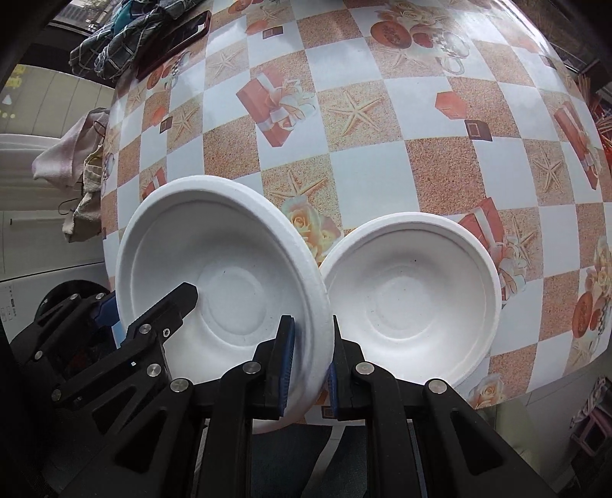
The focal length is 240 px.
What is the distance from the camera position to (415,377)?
0.507ft

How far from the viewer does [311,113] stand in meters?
0.185

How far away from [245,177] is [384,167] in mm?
126

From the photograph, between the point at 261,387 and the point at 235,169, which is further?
the point at 235,169

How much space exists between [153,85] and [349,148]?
34.1 centimetres

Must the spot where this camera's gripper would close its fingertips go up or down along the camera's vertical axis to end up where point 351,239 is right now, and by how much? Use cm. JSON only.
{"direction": "up", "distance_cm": 4.9}

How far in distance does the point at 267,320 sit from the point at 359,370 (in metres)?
0.076

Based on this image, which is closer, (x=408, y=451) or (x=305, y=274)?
(x=408, y=451)

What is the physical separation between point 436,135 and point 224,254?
190mm

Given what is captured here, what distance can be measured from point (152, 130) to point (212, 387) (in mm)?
341

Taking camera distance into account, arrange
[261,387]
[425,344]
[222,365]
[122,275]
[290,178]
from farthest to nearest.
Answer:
[290,178], [425,344], [222,365], [122,275], [261,387]

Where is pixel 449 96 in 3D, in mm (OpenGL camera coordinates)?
(129, 150, -148)

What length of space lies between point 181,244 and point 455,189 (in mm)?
206

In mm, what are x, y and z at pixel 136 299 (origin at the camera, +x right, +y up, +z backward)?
(-110, -24, -120)

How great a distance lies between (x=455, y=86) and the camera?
143 millimetres

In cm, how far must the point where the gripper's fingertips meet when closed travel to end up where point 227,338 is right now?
5.8

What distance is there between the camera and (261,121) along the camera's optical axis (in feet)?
0.651

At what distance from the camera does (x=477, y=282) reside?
131 mm

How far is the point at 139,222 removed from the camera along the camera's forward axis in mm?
102

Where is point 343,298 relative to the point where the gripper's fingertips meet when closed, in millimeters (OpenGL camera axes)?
(25, 9, -45)

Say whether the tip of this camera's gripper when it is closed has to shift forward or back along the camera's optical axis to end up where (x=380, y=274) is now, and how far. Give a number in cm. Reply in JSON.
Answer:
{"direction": "forward", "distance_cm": 4.9}

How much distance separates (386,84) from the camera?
162mm

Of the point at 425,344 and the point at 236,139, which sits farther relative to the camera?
the point at 236,139

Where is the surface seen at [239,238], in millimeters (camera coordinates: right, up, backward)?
(-38, 13, -126)

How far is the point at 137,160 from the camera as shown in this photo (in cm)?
25.3

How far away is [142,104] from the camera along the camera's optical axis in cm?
24.5

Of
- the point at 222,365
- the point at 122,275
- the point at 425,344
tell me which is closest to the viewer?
the point at 122,275
